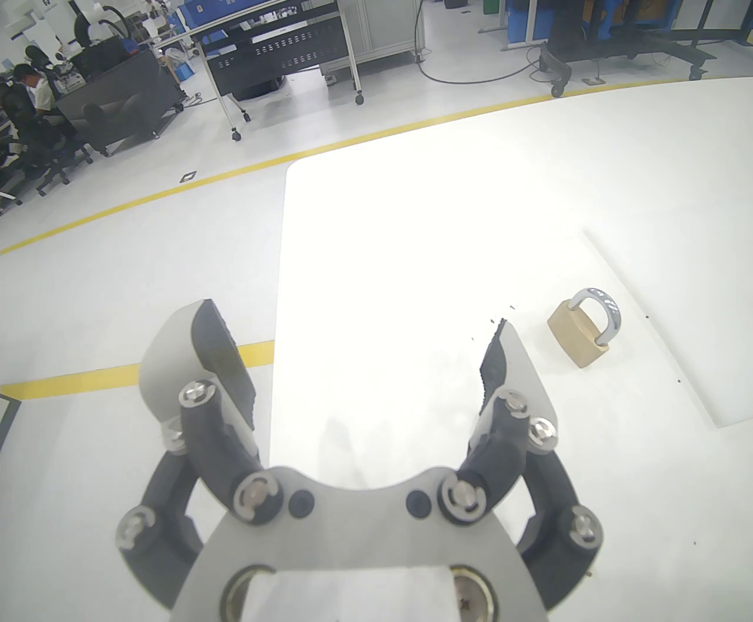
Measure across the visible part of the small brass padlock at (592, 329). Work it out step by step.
Real span ≈ 4.7 cm
Opposite edges: (569, 299), (607, 350)
Span in the image = √((607 − 569)² + (350 − 299)²) = 64 px
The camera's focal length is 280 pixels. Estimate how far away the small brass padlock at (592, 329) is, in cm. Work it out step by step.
Depth = focal length × real span / span in the image = 280 × 4.7 / 64 = 20.6 cm
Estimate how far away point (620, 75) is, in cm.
176.1
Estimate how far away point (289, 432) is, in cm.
22.3
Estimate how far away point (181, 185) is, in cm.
214.0
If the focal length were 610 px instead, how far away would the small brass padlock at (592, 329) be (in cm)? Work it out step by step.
Depth = focal length × real span / span in the image = 610 × 4.7 / 64 = 44.8 cm
